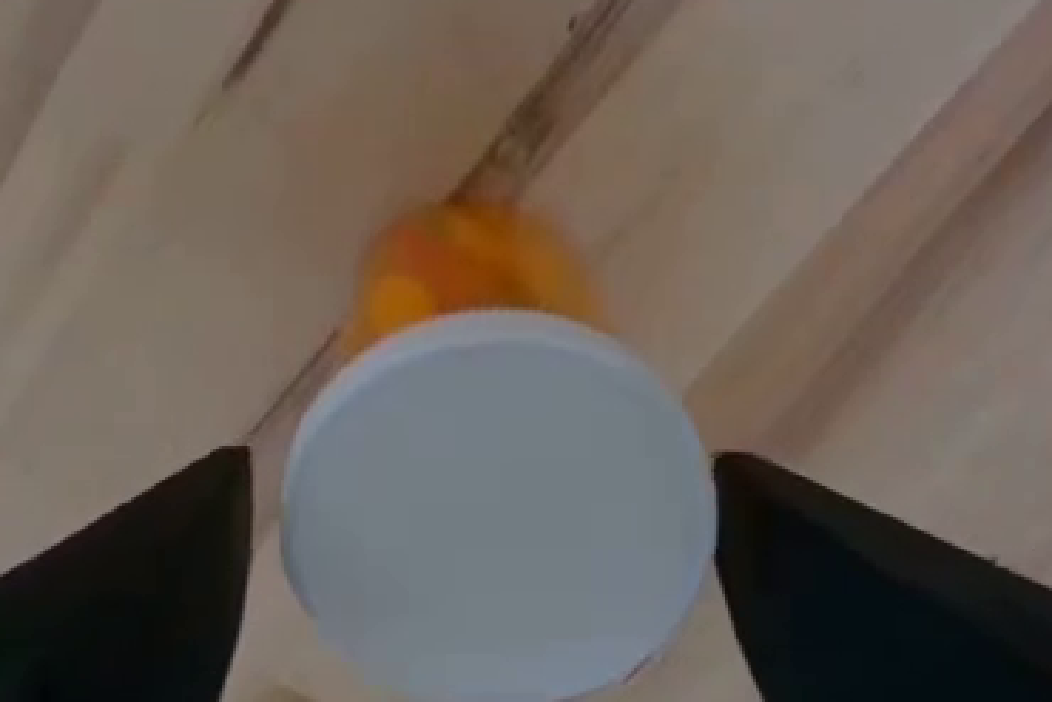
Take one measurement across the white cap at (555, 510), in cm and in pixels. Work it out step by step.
Physical span ≈ 4.3 cm
Opposite edges: (285, 510), (715, 510)
Span in pixels = 715 - 285 = 430 px
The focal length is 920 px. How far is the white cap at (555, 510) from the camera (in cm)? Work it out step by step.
Distance = focal length · physical span / span in pixels = 920 · 4.3 / 430 = 9.2 cm
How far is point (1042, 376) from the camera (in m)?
0.16
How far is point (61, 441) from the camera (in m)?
0.17
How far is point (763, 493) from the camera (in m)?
0.09
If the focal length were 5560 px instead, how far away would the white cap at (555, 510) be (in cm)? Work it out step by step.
Distance = focal length · physical span / span in pixels = 5560 · 4.3 / 430 = 55.6 cm
